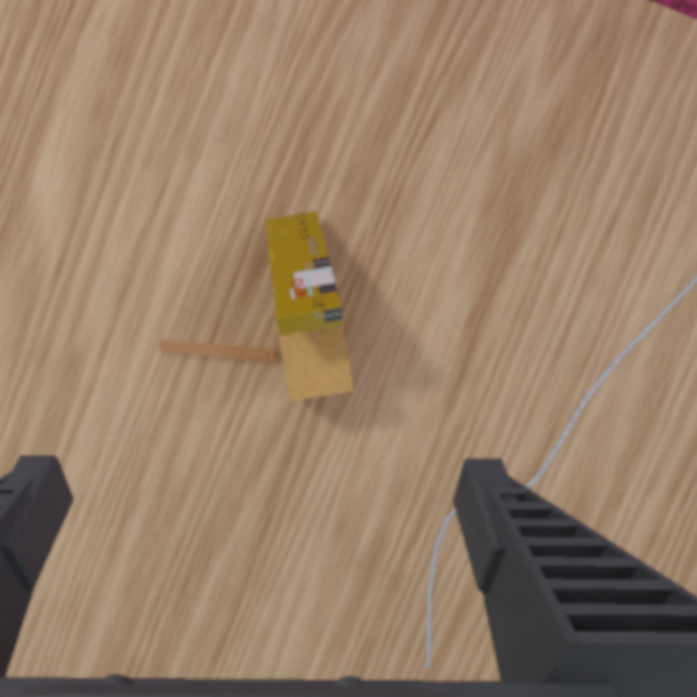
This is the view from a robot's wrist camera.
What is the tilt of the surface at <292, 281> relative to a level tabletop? About 47°
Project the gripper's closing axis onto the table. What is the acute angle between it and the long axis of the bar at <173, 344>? About 5°
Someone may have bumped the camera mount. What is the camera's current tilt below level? About 86°
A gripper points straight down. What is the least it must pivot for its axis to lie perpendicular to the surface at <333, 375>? About 0°
